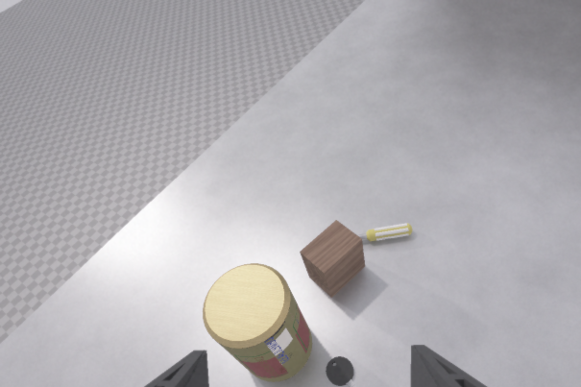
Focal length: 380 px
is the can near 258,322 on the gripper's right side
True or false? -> False.
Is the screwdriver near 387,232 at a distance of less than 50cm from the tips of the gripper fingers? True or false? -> True.
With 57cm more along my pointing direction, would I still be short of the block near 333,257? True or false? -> False.
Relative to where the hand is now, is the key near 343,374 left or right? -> right
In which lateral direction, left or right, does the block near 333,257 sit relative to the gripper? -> right
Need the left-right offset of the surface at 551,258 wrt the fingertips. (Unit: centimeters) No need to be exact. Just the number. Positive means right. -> 25
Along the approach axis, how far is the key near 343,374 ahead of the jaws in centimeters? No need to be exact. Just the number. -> 23
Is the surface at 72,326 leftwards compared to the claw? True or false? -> True.
